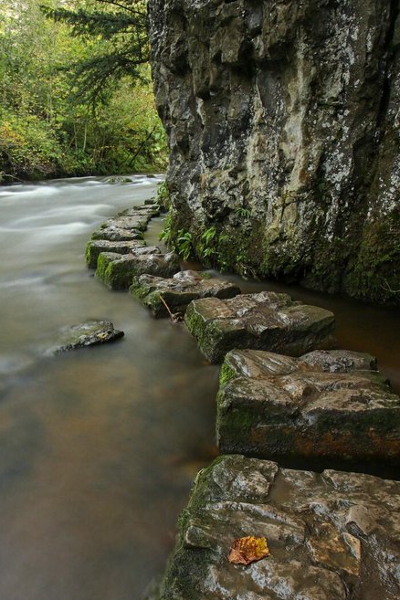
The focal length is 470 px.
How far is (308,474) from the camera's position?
6.40ft

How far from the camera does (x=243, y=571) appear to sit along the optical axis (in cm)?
146

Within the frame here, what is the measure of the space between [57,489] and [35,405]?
0.85 metres

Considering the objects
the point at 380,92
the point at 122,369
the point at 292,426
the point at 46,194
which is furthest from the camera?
the point at 46,194

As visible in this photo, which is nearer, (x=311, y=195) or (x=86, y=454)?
(x=86, y=454)

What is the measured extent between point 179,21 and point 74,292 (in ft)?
10.5

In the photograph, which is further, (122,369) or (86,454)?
(122,369)

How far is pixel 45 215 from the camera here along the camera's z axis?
10.1m

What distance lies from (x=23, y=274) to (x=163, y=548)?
15.8 ft

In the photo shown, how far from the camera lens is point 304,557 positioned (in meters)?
1.53

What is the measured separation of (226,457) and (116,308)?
286 cm

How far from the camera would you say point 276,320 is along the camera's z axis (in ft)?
11.6

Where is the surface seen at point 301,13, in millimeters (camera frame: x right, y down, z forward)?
(769, -2239, 4308)

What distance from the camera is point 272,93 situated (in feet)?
15.9

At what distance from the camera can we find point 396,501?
1783 mm

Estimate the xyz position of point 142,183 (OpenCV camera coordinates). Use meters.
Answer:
(-1.93, -3.59, 15.55)

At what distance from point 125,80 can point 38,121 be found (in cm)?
327

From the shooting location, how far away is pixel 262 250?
5075 mm

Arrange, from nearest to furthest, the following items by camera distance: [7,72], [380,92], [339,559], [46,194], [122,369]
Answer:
1. [339,559]
2. [122,369]
3. [380,92]
4. [46,194]
5. [7,72]

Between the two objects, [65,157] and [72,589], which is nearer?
[72,589]

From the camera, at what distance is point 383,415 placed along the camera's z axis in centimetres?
232

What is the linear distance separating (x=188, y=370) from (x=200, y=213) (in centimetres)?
288

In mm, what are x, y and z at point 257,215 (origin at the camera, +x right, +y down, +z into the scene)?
(561, -826, 5142)
